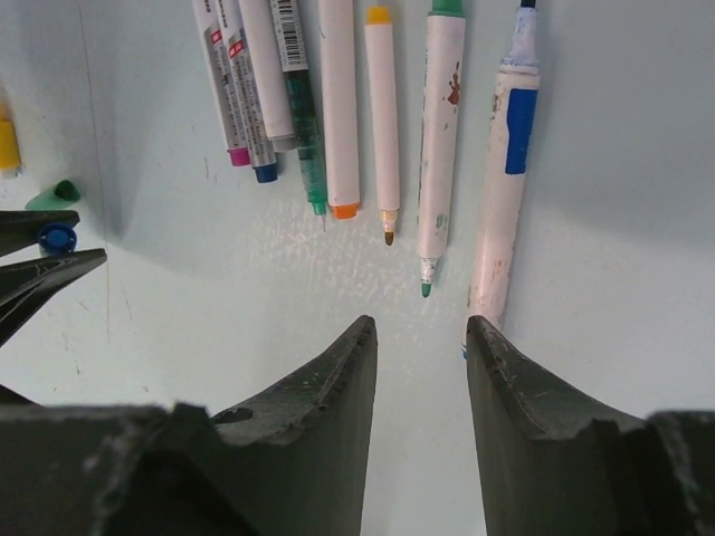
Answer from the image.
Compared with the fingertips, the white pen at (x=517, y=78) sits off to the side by 3.2 cm right.
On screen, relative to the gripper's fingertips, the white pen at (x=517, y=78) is higher.
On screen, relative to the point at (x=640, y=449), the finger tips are higher.
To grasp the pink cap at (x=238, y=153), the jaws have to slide left.
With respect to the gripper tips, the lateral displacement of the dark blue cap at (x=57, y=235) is 17.6 cm left.
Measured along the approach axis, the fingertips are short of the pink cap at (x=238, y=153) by 8.6 cm.
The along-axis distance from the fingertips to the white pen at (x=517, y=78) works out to 6.4 cm.
